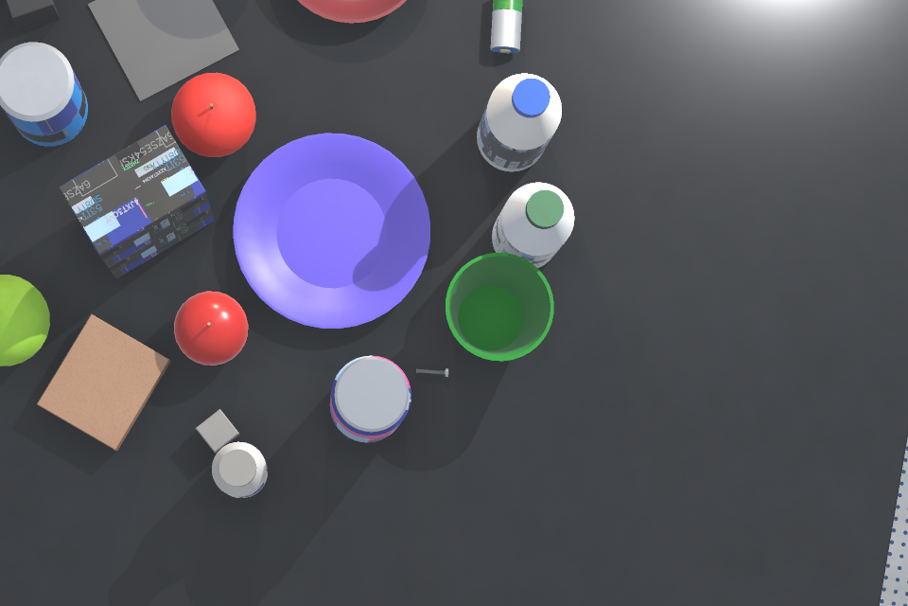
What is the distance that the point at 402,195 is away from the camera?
1926mm

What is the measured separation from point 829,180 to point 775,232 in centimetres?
6.8

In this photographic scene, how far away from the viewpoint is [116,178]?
176.4 centimetres

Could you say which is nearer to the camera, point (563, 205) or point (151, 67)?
point (563, 205)

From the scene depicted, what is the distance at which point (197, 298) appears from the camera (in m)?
1.873

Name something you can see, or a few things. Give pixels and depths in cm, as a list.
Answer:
- plate [331, 230]: 193.0 cm
- tile [163, 39]: 194.0 cm

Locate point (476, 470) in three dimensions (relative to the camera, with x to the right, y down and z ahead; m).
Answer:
(0.019, 0.144, 1.919)

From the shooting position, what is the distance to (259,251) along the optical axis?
1915 mm

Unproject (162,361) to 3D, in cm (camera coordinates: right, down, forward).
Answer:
(-24.8, 5.0, 188.8)

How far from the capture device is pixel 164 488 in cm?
190.0

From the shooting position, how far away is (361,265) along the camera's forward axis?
6.325 ft

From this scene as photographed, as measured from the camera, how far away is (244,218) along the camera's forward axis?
191.1 centimetres

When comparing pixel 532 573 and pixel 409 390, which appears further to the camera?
pixel 532 573

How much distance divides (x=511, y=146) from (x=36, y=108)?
39.0 centimetres

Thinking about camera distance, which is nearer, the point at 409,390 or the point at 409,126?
the point at 409,390

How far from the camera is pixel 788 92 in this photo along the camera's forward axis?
197.4 centimetres

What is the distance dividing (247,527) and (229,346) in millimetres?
160

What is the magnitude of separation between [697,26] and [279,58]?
14.66 inches
